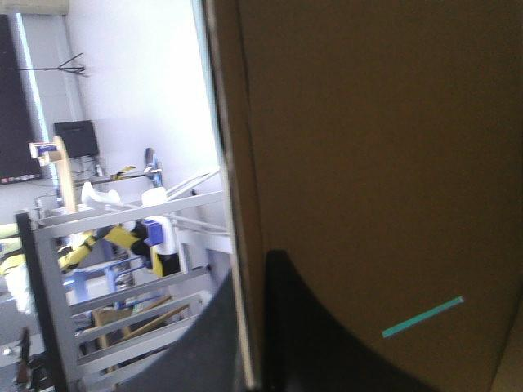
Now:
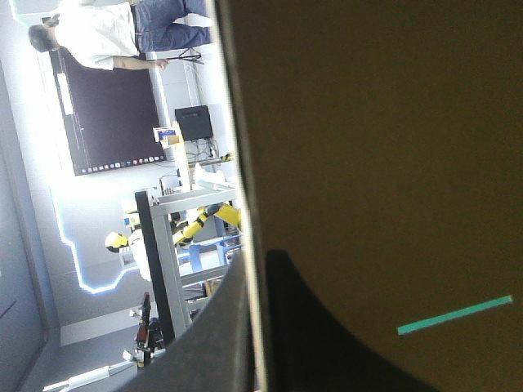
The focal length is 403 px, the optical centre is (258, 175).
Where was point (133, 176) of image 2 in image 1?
[2, 197]
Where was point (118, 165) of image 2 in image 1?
out of view
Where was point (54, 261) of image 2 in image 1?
out of view
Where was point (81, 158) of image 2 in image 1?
out of view
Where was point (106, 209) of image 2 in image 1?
out of view
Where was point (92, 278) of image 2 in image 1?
out of view
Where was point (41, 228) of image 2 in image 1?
out of view
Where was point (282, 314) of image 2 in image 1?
on the gripper
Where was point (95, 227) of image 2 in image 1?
out of view
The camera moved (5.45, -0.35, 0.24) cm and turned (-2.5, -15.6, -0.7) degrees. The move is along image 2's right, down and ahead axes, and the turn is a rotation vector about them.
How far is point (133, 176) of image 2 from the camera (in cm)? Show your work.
Same point in image 1: (2, 197)
Lens distortion: small
Corrected for the turn = (2, 197) rotated by (2.5, 15.6, 0.7) degrees = (136, 176)
Disparity in x = 136 − 133 = 3 px, too small to triangulate
Depth ≈ 461.9 cm
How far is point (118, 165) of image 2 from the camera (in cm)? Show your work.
Same point in image 1: out of view, so can't triangulate
Depth ≈ 449.9 cm
